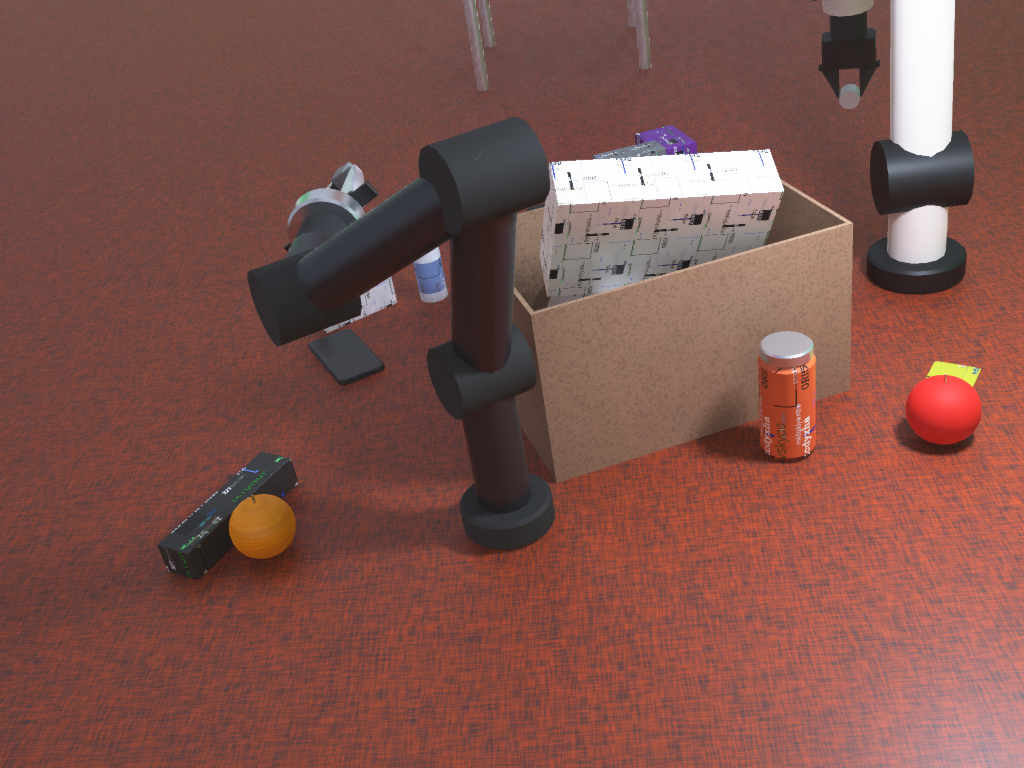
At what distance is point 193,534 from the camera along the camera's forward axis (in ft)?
3.977

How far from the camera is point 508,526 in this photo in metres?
1.156

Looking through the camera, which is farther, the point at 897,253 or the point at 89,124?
the point at 89,124

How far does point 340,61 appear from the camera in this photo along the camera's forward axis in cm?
299.9

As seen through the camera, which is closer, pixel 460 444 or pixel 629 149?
pixel 460 444

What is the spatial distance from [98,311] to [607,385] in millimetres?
1018

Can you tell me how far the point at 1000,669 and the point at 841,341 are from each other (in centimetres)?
45.6

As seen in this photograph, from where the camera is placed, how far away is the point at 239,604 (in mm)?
1162

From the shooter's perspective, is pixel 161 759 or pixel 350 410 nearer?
pixel 161 759

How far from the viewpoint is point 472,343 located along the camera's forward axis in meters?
1.043

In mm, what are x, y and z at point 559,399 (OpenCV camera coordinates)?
(52, 17, 1208)

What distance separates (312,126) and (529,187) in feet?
5.735

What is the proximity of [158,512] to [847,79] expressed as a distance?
1.670 m

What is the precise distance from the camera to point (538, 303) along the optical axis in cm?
144.0

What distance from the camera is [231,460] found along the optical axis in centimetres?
139.9

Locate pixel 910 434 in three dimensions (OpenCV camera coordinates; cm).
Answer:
(44.9, 5.7, 124.3)

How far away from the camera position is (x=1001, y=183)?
5.774 feet
